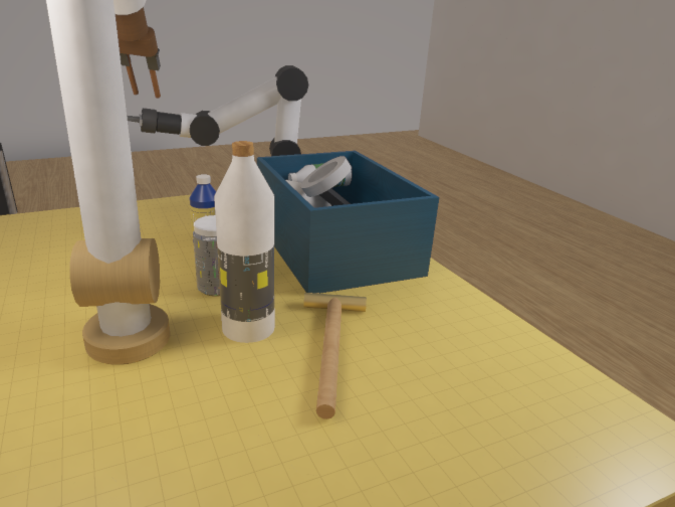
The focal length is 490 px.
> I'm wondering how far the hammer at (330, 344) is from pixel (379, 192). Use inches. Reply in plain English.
I get 19.7in.
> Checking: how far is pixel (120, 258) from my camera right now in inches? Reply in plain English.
Around 26.5in.
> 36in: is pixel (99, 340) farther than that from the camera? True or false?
False
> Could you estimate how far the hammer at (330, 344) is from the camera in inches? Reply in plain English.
Its depth is about 29.7in.
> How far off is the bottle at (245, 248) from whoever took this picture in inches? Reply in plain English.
About 28.1in.
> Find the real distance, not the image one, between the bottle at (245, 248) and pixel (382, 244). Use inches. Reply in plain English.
12.7in
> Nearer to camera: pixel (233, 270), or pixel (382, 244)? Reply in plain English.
It's pixel (233, 270).
